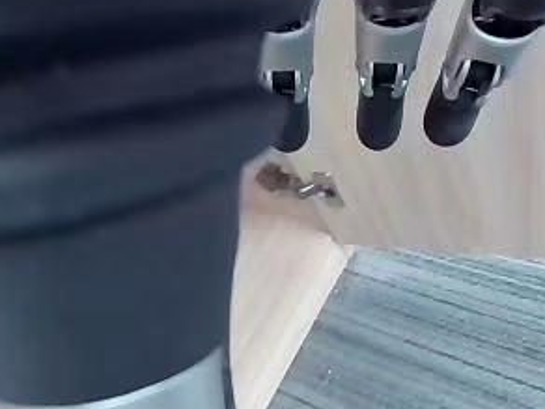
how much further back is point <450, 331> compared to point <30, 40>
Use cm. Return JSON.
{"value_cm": 58.2}
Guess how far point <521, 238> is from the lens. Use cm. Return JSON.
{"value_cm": 56.1}
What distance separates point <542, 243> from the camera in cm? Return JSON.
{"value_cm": 55.8}
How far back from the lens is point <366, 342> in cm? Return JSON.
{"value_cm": 66.8}
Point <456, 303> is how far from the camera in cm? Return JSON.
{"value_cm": 64.8}
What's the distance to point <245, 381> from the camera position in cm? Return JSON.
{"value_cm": 66.1}
